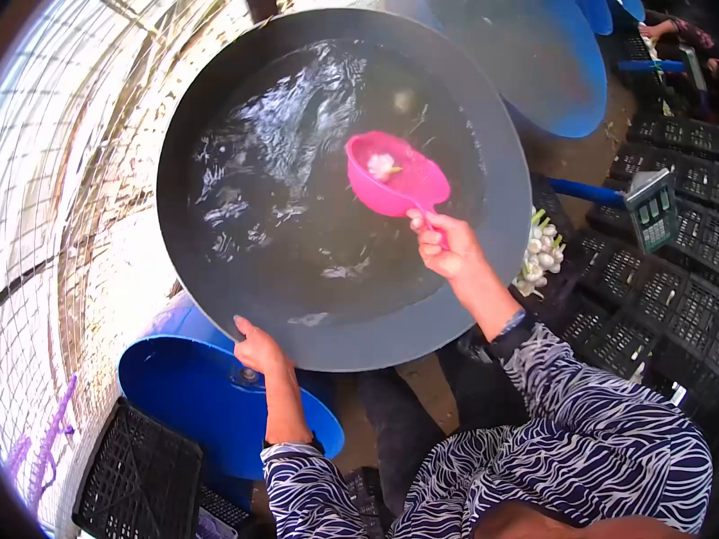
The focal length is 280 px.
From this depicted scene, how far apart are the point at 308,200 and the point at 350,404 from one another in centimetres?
111.4

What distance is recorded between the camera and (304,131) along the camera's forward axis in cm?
43.3

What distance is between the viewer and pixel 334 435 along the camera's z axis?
548 millimetres

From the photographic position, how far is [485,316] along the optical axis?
0.33 metres

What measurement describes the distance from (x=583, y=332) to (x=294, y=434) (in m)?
1.08

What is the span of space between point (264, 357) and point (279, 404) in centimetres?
7.5

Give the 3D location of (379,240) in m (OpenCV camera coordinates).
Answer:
(0.040, -0.058, 0.544)

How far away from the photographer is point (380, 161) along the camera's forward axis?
1.600 feet

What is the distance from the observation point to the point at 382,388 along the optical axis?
0.56 metres

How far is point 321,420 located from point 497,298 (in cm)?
44.3

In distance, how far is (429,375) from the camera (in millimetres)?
1124

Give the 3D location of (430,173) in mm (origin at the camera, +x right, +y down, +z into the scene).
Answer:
(132, -182, 485)

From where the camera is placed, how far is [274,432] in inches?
11.56

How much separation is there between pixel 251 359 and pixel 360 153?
1.297ft

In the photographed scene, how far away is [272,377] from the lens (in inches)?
13.84

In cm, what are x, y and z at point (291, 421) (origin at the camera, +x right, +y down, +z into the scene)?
(-8.9, 19.5, 30.6)

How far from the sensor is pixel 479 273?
1.103 feet

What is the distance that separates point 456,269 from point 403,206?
0.15m
